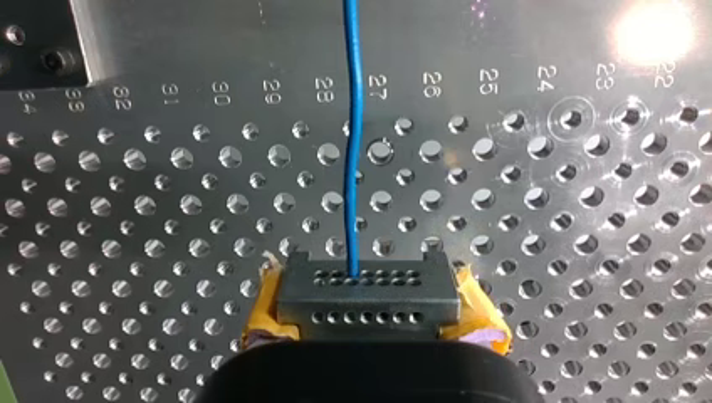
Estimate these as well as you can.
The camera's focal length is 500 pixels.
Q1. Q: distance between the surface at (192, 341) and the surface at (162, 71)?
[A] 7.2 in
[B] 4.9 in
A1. [B]

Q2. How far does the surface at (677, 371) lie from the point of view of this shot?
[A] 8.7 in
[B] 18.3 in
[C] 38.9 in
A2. [A]

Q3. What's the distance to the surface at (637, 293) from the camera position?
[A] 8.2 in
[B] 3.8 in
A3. [A]

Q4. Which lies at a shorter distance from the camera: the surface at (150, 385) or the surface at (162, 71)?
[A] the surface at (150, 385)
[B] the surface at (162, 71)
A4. [B]

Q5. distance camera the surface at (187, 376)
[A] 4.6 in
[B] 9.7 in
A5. [B]

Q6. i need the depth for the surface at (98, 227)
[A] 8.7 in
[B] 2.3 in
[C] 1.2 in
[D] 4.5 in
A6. [A]

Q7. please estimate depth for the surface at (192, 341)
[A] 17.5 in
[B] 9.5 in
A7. [B]

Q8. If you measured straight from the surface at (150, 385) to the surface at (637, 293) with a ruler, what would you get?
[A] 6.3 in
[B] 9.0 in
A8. [B]

